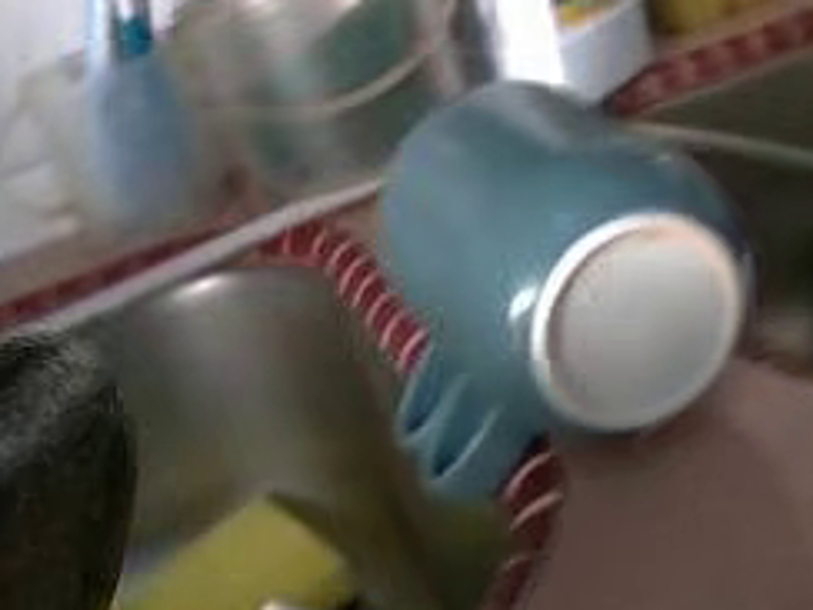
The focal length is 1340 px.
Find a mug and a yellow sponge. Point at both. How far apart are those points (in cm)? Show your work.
Mug: pixel (564, 258), depth ≈ 31.0 cm
Yellow sponge: pixel (194, 608), depth ≈ 55.8 cm
Gap in the image plane ≈ 19.1 cm
Depth gap = 55.8 - 31.0 = 24.8 cm
Distance = √(gap in the image plane² + depth gap²) = √(19.1² + 24.8²) = 31.3 cm
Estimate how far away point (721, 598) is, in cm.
28.6
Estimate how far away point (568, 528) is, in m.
0.323
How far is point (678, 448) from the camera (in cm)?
34.1
